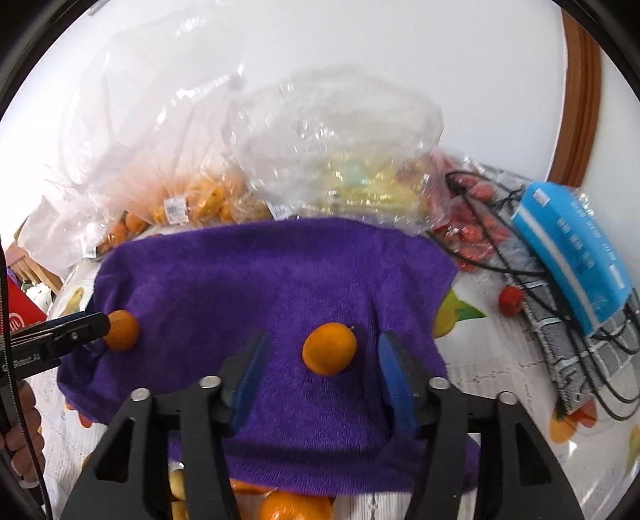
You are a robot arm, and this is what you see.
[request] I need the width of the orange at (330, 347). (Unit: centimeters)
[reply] 3.1 cm.
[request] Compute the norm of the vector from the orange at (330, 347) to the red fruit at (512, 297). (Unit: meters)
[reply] 0.158 m.
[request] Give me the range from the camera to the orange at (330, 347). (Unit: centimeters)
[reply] 14.5 cm.
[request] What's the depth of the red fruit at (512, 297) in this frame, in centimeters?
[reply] 16.4 cm.
